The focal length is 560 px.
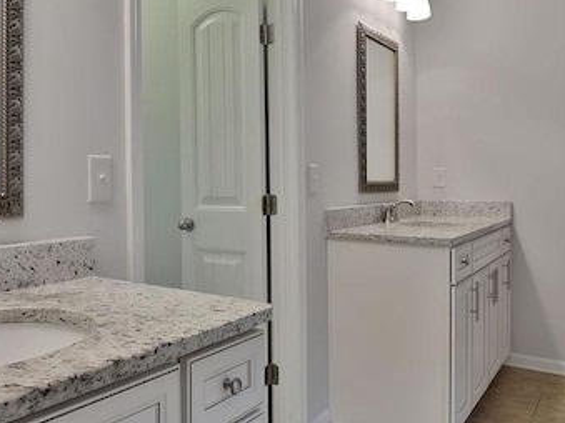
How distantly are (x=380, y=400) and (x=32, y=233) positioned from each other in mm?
1708

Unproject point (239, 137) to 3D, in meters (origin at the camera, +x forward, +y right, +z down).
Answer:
(2.37, -0.19, -0.31)

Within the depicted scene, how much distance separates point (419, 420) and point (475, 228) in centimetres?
85

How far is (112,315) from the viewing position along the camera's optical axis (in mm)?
971

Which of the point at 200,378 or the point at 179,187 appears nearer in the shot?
the point at 200,378

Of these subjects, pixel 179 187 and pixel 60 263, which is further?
pixel 179 187

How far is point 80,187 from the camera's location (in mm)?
1330

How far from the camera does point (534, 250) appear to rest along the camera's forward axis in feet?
11.0

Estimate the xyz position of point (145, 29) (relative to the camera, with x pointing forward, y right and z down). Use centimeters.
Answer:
(278, -70, -93)

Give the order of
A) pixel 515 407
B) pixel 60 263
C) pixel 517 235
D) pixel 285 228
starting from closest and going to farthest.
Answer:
pixel 60 263 → pixel 285 228 → pixel 515 407 → pixel 517 235

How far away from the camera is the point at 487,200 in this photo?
3454mm

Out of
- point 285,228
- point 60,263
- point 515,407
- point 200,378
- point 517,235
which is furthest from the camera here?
point 517,235

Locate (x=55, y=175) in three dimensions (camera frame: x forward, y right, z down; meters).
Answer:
(1.27, -0.54, -0.09)

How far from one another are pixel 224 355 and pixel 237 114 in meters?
1.55

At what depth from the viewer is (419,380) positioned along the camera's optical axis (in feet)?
7.63

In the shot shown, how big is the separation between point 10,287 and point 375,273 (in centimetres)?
160

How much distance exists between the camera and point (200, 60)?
251 centimetres

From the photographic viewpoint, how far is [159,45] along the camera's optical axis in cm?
272

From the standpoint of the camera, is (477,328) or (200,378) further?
(477,328)

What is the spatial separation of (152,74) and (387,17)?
134 centimetres

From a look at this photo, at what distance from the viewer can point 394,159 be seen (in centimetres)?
327

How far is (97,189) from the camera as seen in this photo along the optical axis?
137cm

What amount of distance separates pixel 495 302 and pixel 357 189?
87cm
